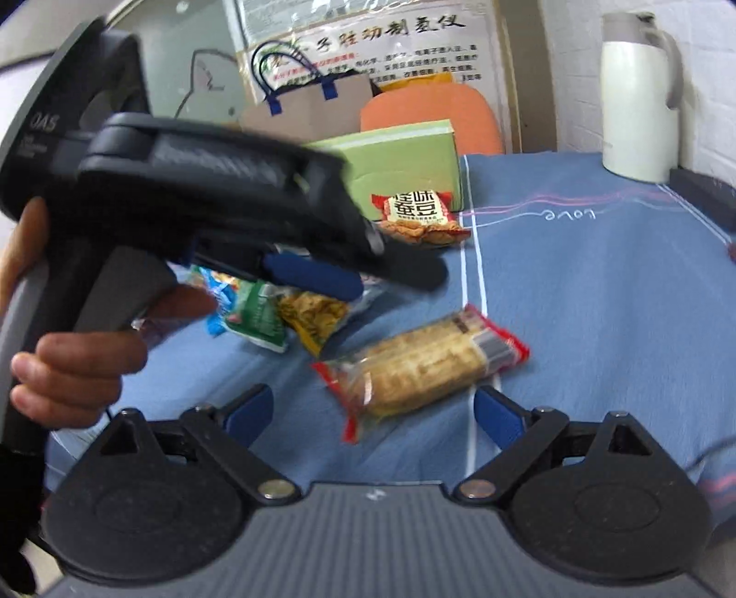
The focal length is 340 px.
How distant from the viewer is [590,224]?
0.281m

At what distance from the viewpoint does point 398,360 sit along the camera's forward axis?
163mm

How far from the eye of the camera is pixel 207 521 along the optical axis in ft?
0.141

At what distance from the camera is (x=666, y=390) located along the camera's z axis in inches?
5.05

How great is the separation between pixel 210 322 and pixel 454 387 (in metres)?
0.210

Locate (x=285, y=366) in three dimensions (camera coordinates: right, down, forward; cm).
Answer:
(-6.0, 3.5, 21.2)

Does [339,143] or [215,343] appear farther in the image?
[339,143]

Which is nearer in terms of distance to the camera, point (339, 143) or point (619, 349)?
point (619, 349)

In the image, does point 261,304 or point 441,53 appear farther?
point 441,53

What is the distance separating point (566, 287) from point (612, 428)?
0.165 metres

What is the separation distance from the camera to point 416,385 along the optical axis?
0.507ft

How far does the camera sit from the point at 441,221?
11.24 inches

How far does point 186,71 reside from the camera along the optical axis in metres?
1.046

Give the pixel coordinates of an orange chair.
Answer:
[433,115]

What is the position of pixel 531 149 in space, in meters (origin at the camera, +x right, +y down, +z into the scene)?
(0.539, -0.576, 1.034)

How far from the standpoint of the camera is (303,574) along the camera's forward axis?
36 millimetres

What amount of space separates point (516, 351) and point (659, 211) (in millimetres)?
303

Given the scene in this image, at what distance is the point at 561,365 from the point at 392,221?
7.23 inches
